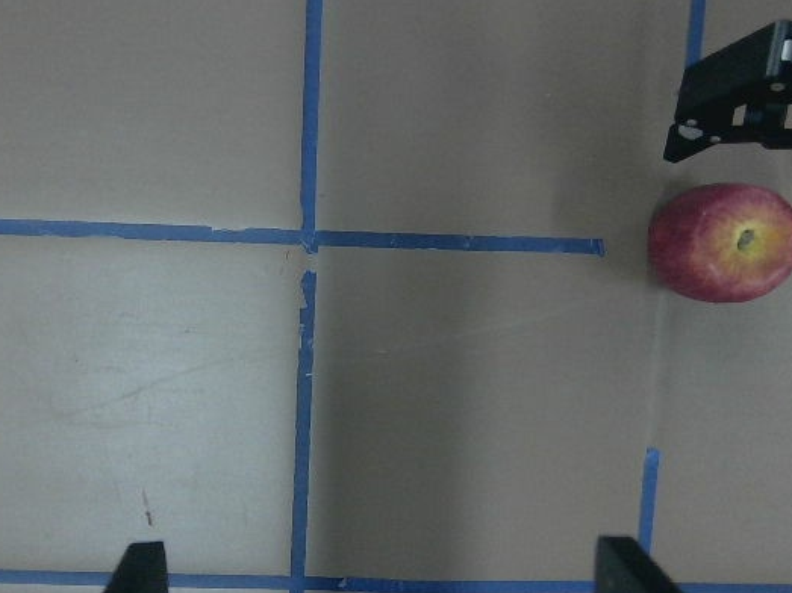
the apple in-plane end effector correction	right: 21.5 centimeters, up: 6.4 centimeters
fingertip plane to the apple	25.2 centimeters
